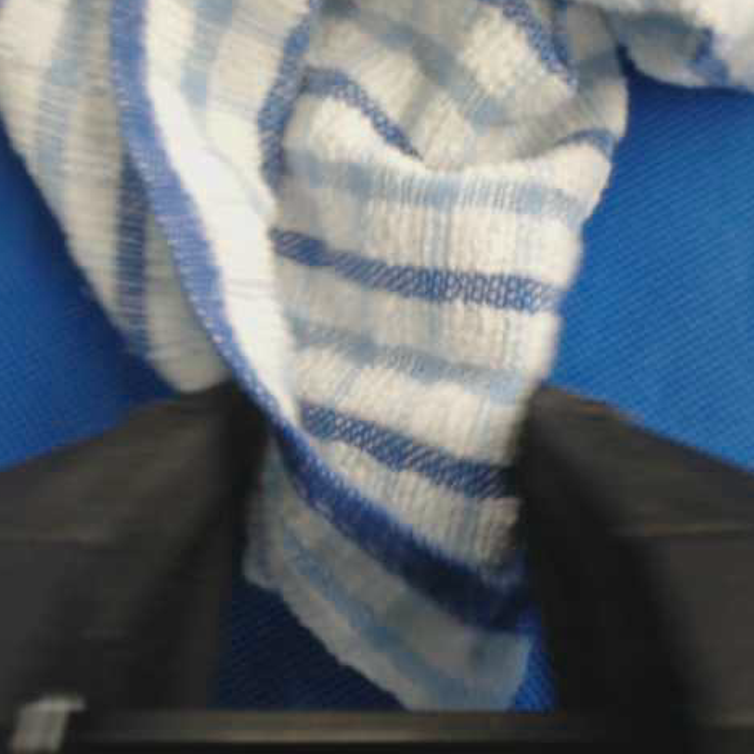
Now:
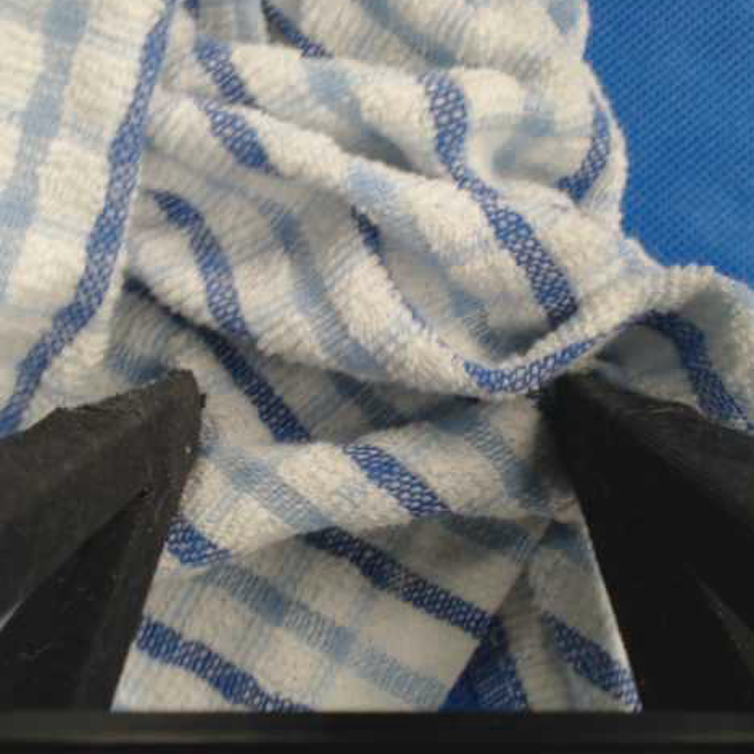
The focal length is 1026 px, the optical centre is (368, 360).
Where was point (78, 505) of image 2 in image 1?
on the gripper
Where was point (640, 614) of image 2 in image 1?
on the gripper
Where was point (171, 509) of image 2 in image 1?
moved
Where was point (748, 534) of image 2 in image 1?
on the gripper
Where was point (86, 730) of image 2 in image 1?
on the gripper
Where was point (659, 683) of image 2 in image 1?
on the gripper
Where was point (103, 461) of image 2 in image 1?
on the gripper
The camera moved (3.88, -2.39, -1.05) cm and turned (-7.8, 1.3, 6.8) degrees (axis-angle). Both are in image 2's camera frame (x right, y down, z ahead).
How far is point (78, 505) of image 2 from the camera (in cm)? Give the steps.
Same point in image 1: it moves with the camera, so can't triangulate
Depth by eye ~ 11.5 cm
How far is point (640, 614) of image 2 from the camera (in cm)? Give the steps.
Same point in image 1: it moves with the camera, so can't triangulate
Depth by eye ~ 13.0 cm
